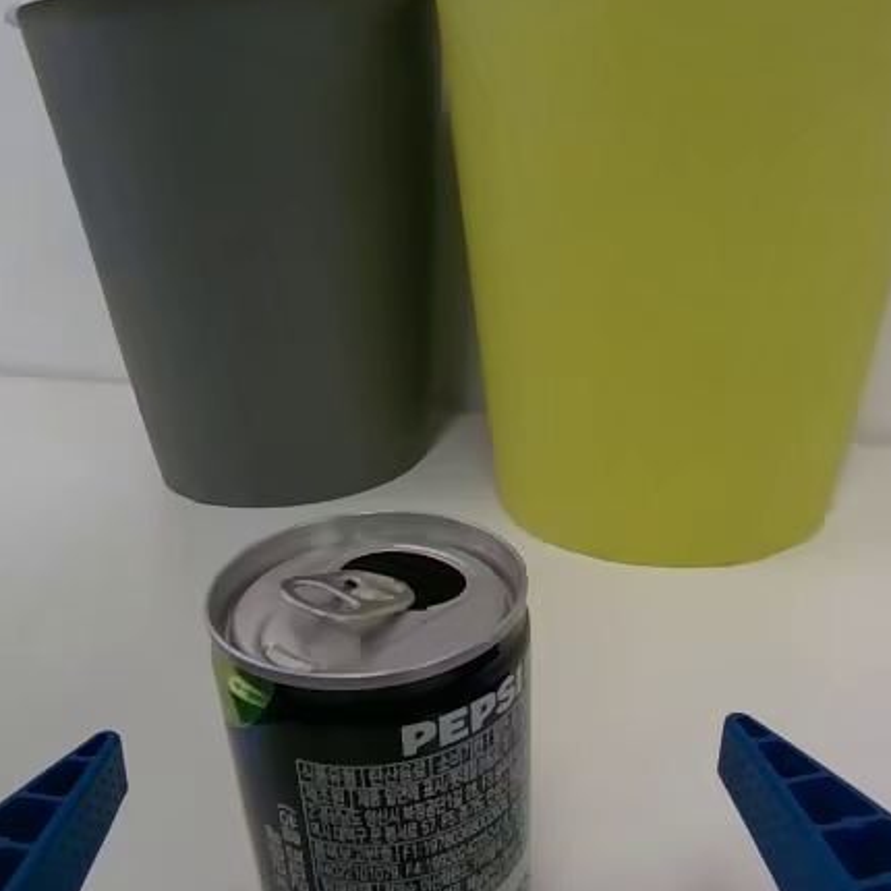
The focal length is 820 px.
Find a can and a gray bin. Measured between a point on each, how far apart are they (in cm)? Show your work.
Can: at (376, 713), depth ≈ 11.2 cm
Gray bin: at (255, 212), depth ≈ 34.4 cm
Gap in the image plane ≈ 16.8 cm
Depth gap = 34.4 - 11.2 = 23.2 cm
Distance = sqrt(gap in the image plane^2 + depth gap^2) = sqrt(16.8^2 + 23.2^2) = 28.6 cm
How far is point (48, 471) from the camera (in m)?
0.484
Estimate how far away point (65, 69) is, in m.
0.326
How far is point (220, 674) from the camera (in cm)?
12.3
